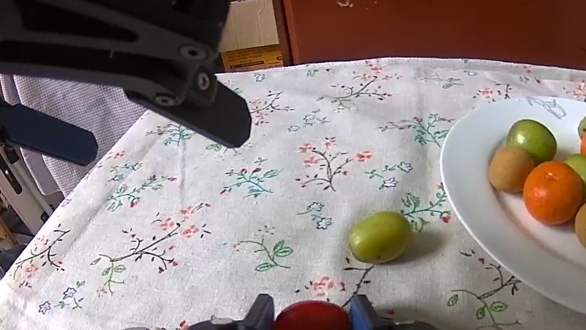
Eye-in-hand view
> If one arm comes in from the left edge of the photo and another from the right, which arm is nearer to the floral cloth located at (181, 226), right or left?
Left
> Is less or more of the floral cloth located at (181, 226) found on the photo's right half than on its left half?
Less
